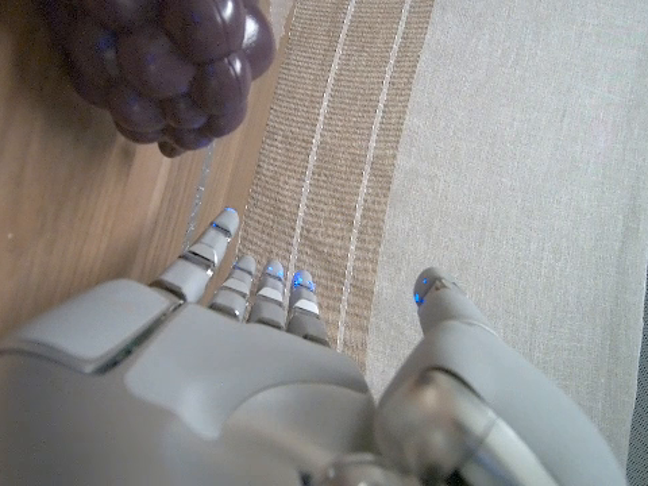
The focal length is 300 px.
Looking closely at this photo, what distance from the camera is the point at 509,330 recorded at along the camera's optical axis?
59.4cm

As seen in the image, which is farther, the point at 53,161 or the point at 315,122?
the point at 315,122

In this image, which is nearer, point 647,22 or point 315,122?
point 315,122

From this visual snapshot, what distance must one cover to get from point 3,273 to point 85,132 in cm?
6.2

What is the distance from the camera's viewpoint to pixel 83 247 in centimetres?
13.8

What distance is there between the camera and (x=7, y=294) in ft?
0.34

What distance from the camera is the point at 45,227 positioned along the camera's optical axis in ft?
0.37

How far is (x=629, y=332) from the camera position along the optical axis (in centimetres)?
63.3

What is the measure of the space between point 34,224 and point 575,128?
0.86 metres

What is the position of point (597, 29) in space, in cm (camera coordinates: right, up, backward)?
(56.5, 41.2, -70.4)

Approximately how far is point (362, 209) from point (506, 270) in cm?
29.7

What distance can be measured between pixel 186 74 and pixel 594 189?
80.8 cm

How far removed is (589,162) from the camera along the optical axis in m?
0.66

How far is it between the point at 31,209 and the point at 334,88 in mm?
570

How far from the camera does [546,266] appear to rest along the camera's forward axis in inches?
24.51

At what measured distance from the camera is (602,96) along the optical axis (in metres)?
0.69

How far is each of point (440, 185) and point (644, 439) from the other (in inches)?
22.73

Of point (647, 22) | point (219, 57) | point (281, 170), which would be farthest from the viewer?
point (647, 22)

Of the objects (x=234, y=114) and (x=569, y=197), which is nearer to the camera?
(x=234, y=114)

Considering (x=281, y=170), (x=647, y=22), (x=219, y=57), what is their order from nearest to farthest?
(x=219, y=57), (x=281, y=170), (x=647, y=22)

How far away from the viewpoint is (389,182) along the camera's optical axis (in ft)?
1.93

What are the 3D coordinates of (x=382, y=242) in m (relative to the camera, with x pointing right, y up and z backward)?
(0.106, 0.000, -0.573)

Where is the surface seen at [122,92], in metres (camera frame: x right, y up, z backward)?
(-0.070, 0.048, -0.099)
